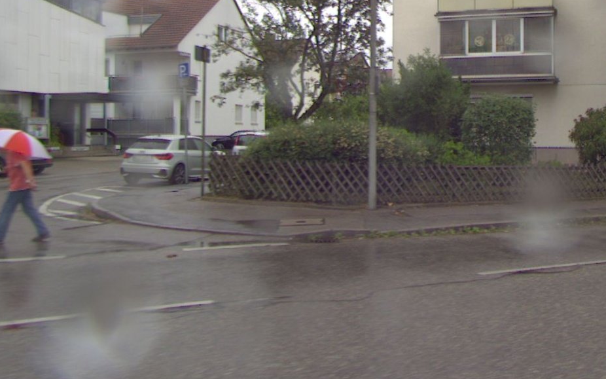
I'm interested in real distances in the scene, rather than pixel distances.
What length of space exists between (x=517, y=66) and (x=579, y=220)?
13907mm

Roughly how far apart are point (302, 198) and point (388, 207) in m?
1.76

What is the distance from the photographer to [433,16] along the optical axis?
86.9ft

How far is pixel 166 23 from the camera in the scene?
4471 cm

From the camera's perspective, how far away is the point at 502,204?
507 inches

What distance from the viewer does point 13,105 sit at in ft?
104

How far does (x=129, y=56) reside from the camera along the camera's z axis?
46400 mm

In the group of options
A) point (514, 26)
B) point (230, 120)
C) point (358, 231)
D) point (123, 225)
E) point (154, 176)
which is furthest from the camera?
point (230, 120)

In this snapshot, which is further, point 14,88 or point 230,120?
point 230,120

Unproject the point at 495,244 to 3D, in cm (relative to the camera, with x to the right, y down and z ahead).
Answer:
(475, 132, 1564)

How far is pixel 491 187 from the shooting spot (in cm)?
1371

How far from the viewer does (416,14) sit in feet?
87.7

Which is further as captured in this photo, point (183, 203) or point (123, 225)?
point (183, 203)

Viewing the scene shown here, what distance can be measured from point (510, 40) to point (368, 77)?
1531 cm

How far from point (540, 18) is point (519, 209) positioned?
50.2 ft

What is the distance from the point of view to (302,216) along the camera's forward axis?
11521 millimetres

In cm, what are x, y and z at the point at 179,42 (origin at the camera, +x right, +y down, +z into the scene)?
(-805, -938, 4347)

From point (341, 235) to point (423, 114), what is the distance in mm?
10193

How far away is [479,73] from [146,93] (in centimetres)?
2762

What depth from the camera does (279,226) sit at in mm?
10887

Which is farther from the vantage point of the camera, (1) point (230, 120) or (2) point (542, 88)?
(1) point (230, 120)

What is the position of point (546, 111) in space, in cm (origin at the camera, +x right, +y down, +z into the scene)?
(984, -296, 2494)

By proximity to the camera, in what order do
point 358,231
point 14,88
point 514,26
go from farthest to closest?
point 14,88 > point 514,26 > point 358,231
